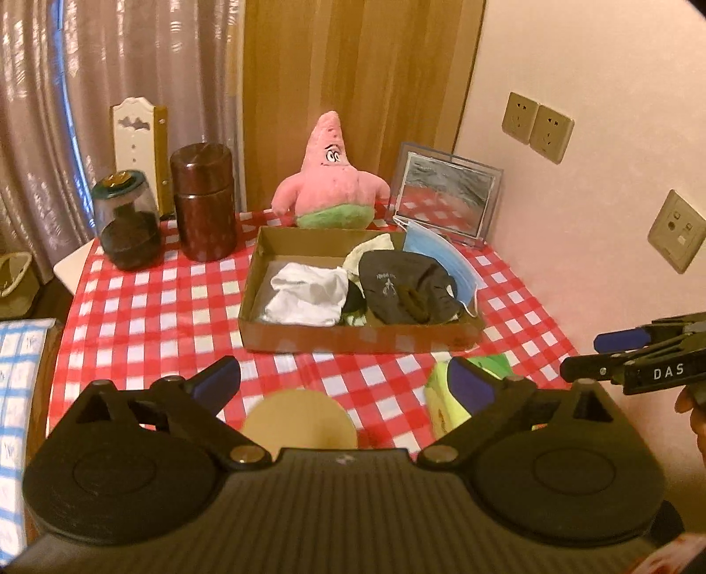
depth at the blue face mask at pixel (x=446, y=261)	51.2 cm.
measured depth of the brown canister at pixel (x=203, y=203)	49.7 cm.
farther target (point (x=215, y=76), the dark cap at pixel (x=406, y=283))	Point (x=215, y=76).
camera-to-pink star plush at pixel (x=333, y=186) distance	56.5 cm.
more distant of point (x=510, y=296) / the brown cardboard tray at pixel (x=353, y=342)	Point (x=510, y=296).
camera depth of the white cloth at pixel (x=309, y=294)	42.5 cm.
point (x=401, y=218) observed depth	68.5 cm.
